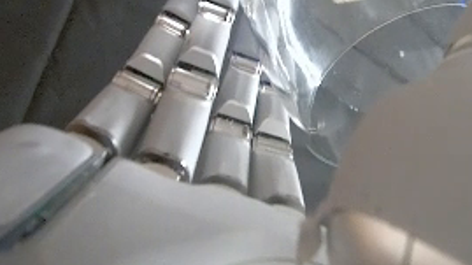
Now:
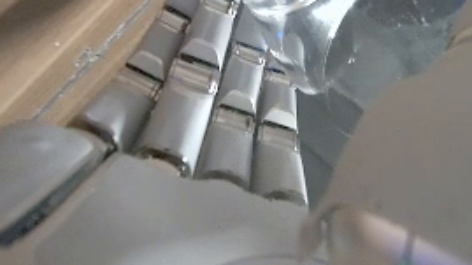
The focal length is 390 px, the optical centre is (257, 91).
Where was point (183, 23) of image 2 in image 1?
moved
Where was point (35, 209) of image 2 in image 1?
on the gripper
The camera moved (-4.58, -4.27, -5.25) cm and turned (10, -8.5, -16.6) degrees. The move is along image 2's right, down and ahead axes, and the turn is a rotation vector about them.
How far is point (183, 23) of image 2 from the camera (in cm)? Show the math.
Same point in image 1: it moved, so can't triangulate
Depth ≈ 13.5 cm
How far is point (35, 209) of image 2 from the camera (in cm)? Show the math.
Same point in image 1: it moves with the camera, so can't triangulate
Depth ≈ 6.1 cm
